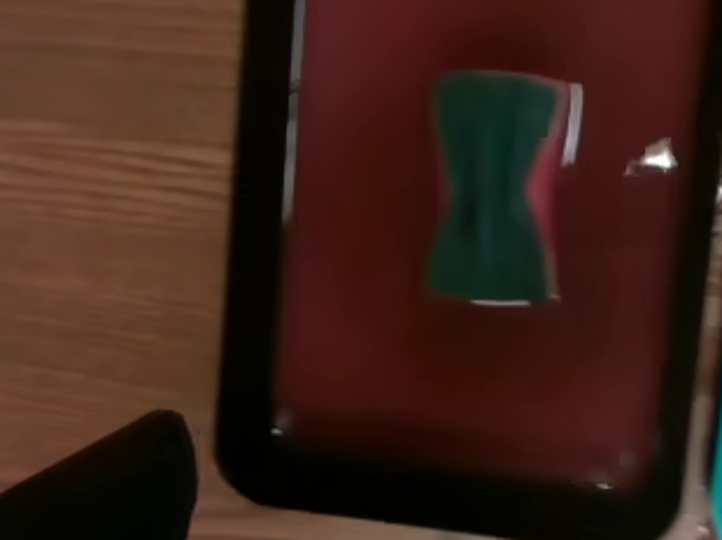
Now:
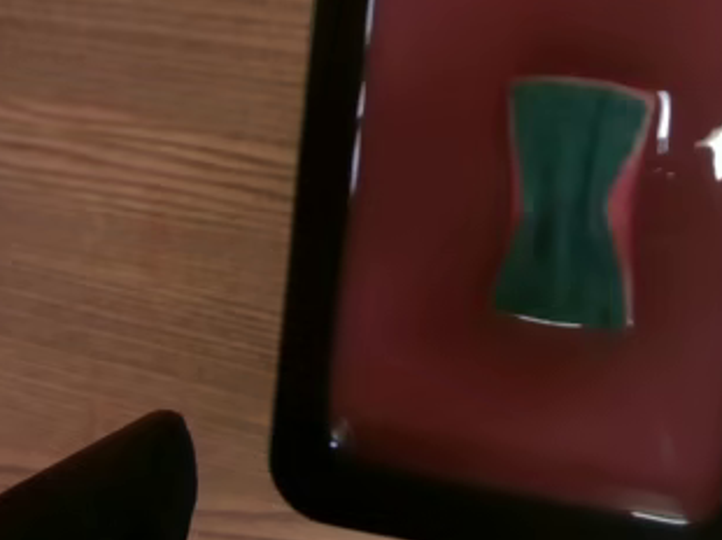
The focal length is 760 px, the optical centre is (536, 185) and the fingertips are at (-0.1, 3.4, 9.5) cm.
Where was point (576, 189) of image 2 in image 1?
[497, 174]
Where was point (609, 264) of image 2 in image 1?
[531, 242]
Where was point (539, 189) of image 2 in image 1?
[463, 175]
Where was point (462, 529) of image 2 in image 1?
[409, 507]
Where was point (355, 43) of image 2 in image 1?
[284, 47]
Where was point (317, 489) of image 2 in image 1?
[267, 479]
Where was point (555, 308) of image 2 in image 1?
[483, 286]
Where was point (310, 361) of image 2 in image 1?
[253, 354]
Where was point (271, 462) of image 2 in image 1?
[217, 456]
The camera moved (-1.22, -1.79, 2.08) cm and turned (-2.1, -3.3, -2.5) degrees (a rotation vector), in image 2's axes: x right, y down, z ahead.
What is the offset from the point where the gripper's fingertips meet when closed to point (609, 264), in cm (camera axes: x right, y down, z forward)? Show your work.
Same point in image 1: (531, 242)
Lens distortion: small
Without the rotation = (531, 242) rotated by (2.1, 3.3, 2.5) degrees = (573, 215)
Parallax in y = 215 − 264 = -49 px
Pixels from centre = 215 − 185 = 30 px
Depth = (focal length × move down − pixels from centre × move ahead) ÷ parallax = (760 × (-1.79) − 30 × 2.08) ÷ (-49) = (-1360.4 − 62.4) ÷ (-49) = -1422.8 ÷ (-49) = 29.0 cm
Right of the camera = (x − centre x) × depth ÷ focal length = (609 − 536) × 29.0 ÷ 760 = 2.8 cm
Down from the camera = (y − centre y) × depth ÷ focal length = (264 − 185) × 29.0 ÷ 760 = 3.0 cm
From the fingertips = (right, down, depth) − fingertips = (2.8, 3.0, 29.0) − (-0.1, 3.4, 9.5) = (2.9, -0.4, 19.5) cm
Between the fingers? no
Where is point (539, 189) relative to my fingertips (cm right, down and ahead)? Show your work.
Same point in image 1: (463, 175)
Lens distortion: small
Without the rotation = (463, 175) rotated by (2.1, 3.3, 2.5) degrees = (508, 145)
Parallax in y = 145 − 189 = -44 px
Pixels from centre = 145 − 185 = -40 px
Depth = (focal length × move down − pixels from centre × move ahead) ÷ parallax = (760 × (-1.79) − (-40) × 2.08) ÷ (-44) = (-1360.4 − (-83.2)) ÷ (-44) = -1277.2 ÷ (-44) = 29.0 cm
Right of the camera = (x − centre x) × depth ÷ focal length = (539 − 536) × 29.0 ÷ 760 = 0.1 cm
Down from the camera = (y − centre y) × depth ÷ focal length = (189 − 185) × 29.0 ÷ 760 = 0.2 cm
From the fingertips = (right, down, depth) − fingertips = (0.1, 0.2, 29.0) − (-0.1, 3.4, 9.5) = (0.2, -3.2, 19.5) cm
Between the fingers? no
